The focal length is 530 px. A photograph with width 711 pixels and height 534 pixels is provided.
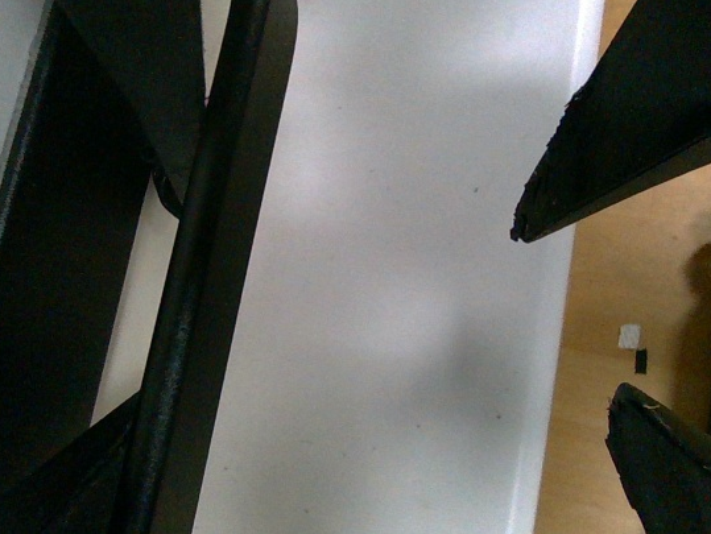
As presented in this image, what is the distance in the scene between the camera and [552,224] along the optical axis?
0.378 ft

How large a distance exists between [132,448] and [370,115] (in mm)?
213

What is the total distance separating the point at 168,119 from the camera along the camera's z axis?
0.272ft

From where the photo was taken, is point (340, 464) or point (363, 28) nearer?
point (340, 464)

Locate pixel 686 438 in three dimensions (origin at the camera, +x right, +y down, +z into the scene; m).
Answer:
(0.052, 0.027, 0.084)

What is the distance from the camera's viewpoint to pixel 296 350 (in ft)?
0.807

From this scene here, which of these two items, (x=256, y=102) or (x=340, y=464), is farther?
(x=340, y=464)

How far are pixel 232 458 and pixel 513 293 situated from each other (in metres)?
0.148

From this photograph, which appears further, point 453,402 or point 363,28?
point 363,28

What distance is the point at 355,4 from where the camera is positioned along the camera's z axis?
0.275m

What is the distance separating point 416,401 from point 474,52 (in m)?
0.165

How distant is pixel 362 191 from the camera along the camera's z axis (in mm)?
252

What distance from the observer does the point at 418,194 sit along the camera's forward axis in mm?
245

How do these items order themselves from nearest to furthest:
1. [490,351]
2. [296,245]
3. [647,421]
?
1. [647,421]
2. [490,351]
3. [296,245]

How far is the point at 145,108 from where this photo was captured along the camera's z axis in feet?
0.259

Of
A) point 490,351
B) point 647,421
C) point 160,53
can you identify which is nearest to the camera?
point 160,53

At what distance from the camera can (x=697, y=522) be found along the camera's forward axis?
0.263 ft

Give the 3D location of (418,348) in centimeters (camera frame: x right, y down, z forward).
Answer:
(2.8, 3.6, 23.1)

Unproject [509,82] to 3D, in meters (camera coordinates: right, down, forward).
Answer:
(0.071, -0.085, 0.243)

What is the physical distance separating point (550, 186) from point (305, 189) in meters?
0.161

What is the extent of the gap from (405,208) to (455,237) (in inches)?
1.07

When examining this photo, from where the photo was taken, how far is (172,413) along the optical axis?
7.6 centimetres

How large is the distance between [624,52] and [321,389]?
183 millimetres
